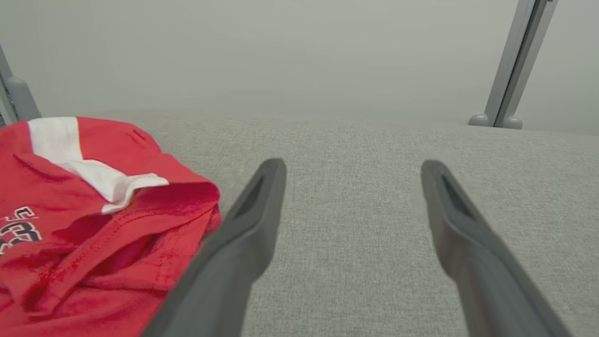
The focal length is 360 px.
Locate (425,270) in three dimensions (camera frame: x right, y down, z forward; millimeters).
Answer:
(82, 67, 227)

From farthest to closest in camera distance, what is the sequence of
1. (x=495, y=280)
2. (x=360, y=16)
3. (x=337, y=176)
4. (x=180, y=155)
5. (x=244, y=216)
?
(x=360, y=16) → (x=180, y=155) → (x=337, y=176) → (x=244, y=216) → (x=495, y=280)

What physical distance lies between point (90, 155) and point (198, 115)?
0.136 metres

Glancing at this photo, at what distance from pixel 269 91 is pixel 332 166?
438 millimetres

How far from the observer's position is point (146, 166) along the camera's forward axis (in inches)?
11.12

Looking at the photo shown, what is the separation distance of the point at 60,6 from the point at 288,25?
41.5 cm

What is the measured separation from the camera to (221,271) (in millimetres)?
73

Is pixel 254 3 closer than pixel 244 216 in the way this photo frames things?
No

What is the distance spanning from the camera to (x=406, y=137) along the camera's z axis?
1.216ft

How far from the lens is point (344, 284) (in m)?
0.225

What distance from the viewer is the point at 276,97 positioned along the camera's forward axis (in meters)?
0.732

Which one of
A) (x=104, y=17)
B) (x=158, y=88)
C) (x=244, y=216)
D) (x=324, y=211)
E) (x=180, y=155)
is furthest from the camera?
(x=158, y=88)

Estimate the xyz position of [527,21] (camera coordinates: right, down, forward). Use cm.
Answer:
(39.9, -26.0, 55.4)

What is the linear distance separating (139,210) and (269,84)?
1.713 ft

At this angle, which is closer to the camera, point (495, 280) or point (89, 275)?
point (495, 280)

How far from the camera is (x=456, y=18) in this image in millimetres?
574

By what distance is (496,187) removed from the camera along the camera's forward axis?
292 millimetres

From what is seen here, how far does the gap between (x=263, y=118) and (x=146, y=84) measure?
1.462ft

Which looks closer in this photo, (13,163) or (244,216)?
(244,216)

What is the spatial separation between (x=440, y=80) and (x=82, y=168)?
58.3 cm

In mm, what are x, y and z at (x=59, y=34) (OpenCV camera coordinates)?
(-449, -255, 729)

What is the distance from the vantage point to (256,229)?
81 millimetres

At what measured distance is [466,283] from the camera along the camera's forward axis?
6.9 centimetres
